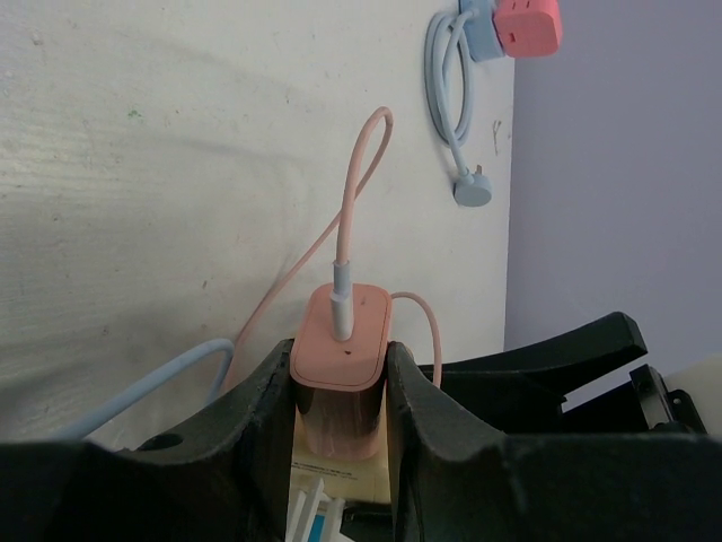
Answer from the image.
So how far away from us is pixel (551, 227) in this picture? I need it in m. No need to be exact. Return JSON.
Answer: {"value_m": 0.69}
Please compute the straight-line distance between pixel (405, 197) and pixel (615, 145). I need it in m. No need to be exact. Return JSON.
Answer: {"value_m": 0.45}
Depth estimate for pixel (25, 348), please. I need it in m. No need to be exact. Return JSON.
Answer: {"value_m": 0.13}
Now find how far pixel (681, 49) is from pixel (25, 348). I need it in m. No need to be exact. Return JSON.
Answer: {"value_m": 0.76}
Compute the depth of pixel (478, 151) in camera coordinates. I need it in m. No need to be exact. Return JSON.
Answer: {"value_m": 0.51}
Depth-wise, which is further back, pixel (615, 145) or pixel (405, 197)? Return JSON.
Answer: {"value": "pixel (615, 145)"}
